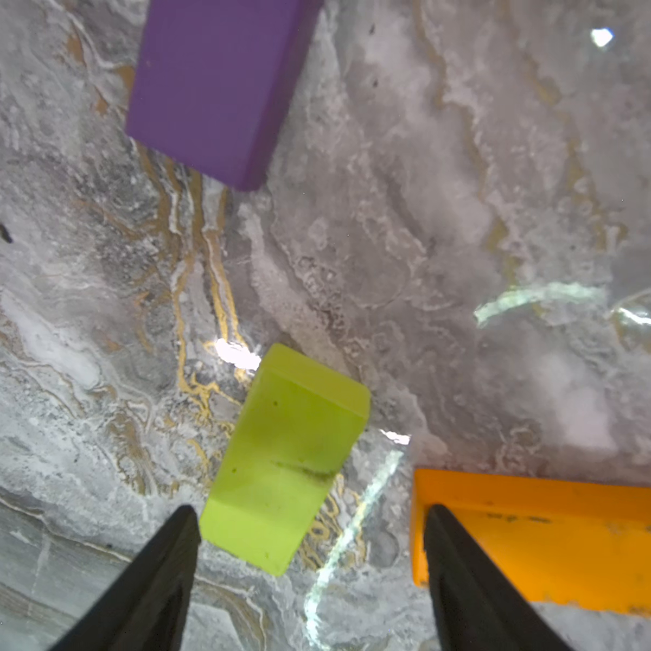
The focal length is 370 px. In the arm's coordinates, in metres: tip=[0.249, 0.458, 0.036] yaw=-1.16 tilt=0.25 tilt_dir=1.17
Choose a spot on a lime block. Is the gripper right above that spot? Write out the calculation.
Lime block: at (288, 457)
Where the gripper would land: (313, 508)
Error right in the image ≈ -0.007 m
Error up in the image ≈ 0.015 m
Image right, in the arm's axes = (cos(yaw), sin(yaw)) = (cos(-1.16), sin(-1.16)) = (0.399, -0.917)
Image up, in the arm's axes = (-sin(yaw), cos(yaw)) = (0.917, 0.399)
Move = error right × image right + error up × image up = -0.007 × (0.399, -0.917) + 0.015 × (0.917, 0.399) = (0.011, 0.012) m
Target = tip + move = (0.249, 0.458) + (0.011, 0.012) = (0.260, 0.470) m
Length of the move = √(0.011² + 0.012²) = 0.016 m
Lined up (within 0.02 m)? 0.016 < 0.02, so yes
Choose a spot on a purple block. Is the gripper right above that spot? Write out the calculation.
Purple block: at (213, 84)
Where the gripper would land: (313, 508)
Error right in the image ≈ -0.020 m
Error up in the image ≈ 0.097 m
Image right, in the arm's axes = (cos(yaw), sin(yaw)) = (cos(-1.16), sin(-1.16)) = (0.399, -0.917)
Image up, in the arm's axes = (-sin(yaw), cos(yaw)) = (0.917, 0.399)
Move = error right × image right + error up × image up = -0.020 × (0.399, -0.917) + 0.097 × (0.917, 0.399) = (0.081, 0.057) m
Target = tip + move = (0.249, 0.458) + (0.081, 0.057) = (0.330, 0.515) m
Length of the move = √(0.081² + 0.057²) = 0.099 m
Lined up (within 0.02 m)? 0.099 ≥ 0.02, so no
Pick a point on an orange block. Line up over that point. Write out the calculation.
Orange block: at (602, 553)
Where the gripper would land: (313, 508)
Error right in the image ≈ 0.073 m
Error up in the image ≈ -0.002 m
Image right, in the arm's axes = (cos(yaw), sin(yaw)) = (cos(-1.16), sin(-1.16)) = (0.399, -0.917)
Image up, in the arm's axes = (-sin(yaw), cos(yaw)) = (0.917, 0.399)
Move = error right × image right + error up × image up = 0.073 × (0.399, -0.917) + (-0.002) × (0.917, 0.399) = (0.027, -0.068) m
Target = tip + move = (0.249, 0.458) + (0.027, -0.068) = (0.276, 0.390) m
Length of the move = √(0.027² + (-0.068)²) = 0.073 m
Already lined up (within 0.02 m)? 0.073 ≥ 0.02, so no
